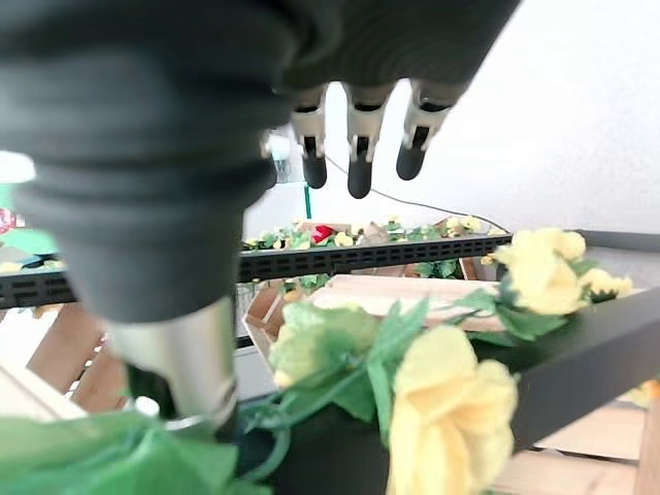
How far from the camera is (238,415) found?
0.09 metres

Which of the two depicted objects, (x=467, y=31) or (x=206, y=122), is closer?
(x=206, y=122)

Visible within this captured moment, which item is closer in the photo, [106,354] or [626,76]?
[106,354]

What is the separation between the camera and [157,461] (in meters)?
0.06

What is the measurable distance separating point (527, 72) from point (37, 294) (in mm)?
1090

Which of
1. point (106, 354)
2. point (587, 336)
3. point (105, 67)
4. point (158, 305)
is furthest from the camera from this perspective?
point (106, 354)

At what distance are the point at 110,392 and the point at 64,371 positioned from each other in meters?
0.09

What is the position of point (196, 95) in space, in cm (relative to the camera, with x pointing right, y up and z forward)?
(-1.7, 2.5, 4.8)

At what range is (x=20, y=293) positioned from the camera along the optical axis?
0.33 meters

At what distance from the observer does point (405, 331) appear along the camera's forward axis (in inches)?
3.85

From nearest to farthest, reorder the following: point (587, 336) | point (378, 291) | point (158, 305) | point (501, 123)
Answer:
point (158, 305), point (587, 336), point (378, 291), point (501, 123)

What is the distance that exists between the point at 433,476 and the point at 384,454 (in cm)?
1.5

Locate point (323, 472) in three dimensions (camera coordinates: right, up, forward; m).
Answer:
(0.002, -0.053, 0.083)

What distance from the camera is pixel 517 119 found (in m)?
0.87

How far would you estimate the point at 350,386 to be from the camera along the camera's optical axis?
9.6 cm

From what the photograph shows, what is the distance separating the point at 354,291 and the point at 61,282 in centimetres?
32.9

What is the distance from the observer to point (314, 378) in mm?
102

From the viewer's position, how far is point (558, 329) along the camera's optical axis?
0.476 feet

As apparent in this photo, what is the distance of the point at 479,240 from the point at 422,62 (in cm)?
59.9

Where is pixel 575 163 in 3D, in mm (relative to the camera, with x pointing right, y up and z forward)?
(607, 233, 758)

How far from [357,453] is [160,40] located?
0.316 ft

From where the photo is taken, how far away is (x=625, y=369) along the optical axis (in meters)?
0.14
